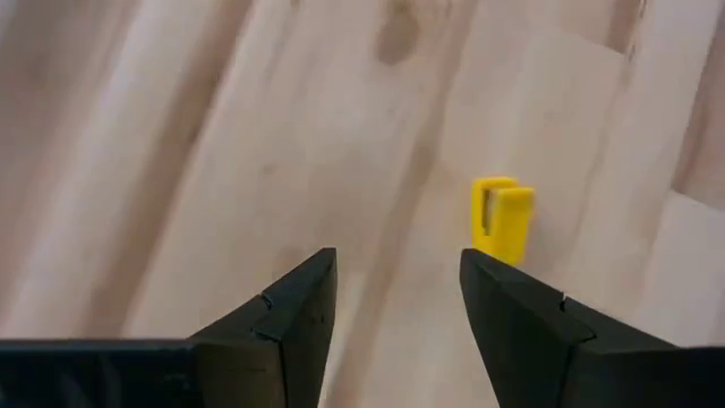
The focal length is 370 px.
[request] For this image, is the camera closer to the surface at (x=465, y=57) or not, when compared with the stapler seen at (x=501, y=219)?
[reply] No.
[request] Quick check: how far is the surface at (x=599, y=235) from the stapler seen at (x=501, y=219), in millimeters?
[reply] 71 mm.
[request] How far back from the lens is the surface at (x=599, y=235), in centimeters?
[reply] 18.2 cm.
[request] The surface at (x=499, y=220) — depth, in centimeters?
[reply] 14.9 cm.
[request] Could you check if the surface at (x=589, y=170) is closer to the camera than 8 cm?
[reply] No.
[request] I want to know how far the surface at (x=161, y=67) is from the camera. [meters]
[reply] 0.153 m.
